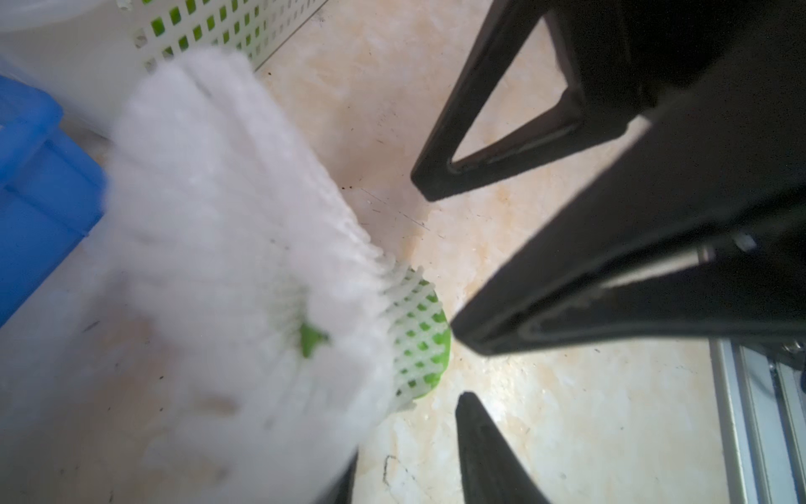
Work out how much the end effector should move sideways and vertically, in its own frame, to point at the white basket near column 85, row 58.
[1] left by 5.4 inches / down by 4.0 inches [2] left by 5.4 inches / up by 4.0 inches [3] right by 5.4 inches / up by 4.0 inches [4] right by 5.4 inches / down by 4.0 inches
2
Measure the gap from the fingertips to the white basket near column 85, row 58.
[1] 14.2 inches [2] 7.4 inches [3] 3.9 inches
2
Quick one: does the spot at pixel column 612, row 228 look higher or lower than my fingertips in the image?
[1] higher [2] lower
1
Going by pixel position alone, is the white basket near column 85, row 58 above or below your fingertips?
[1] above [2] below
1
